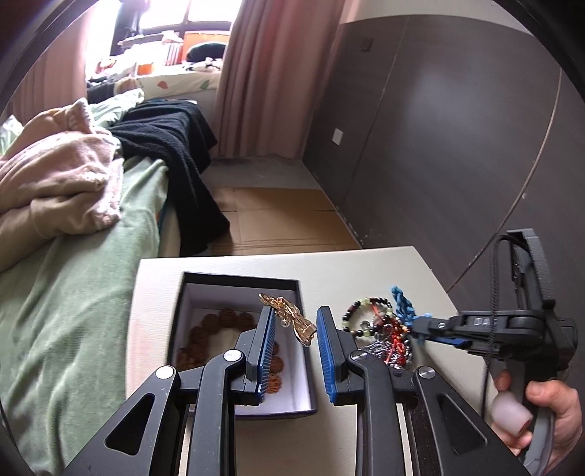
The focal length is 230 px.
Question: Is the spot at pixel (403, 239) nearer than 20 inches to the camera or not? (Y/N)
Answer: N

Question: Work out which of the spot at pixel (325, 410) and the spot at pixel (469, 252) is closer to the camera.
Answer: the spot at pixel (325, 410)

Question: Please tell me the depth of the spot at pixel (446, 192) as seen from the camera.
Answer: approximately 23 inches

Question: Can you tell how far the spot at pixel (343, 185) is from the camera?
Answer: approximately 45 inches

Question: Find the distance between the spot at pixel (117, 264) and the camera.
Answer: approximately 9 inches

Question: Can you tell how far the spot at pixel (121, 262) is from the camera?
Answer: approximately 9 inches

